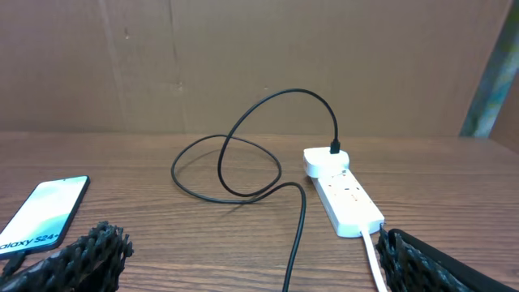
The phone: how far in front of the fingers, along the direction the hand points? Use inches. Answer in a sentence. The along-axis distance from the fingertips to the phone works out to 7.0 inches.
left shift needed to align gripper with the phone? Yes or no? yes
